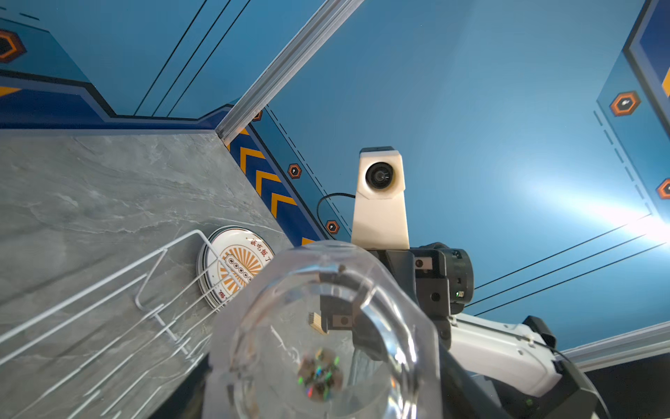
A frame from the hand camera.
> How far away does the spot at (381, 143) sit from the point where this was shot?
24.5 in
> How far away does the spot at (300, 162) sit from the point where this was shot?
27.4 in
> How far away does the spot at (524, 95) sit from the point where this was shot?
20.3 in
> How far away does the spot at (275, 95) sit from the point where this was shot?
26.2 in
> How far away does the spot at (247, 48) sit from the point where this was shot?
20.1 in
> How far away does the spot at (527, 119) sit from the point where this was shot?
20.6 in
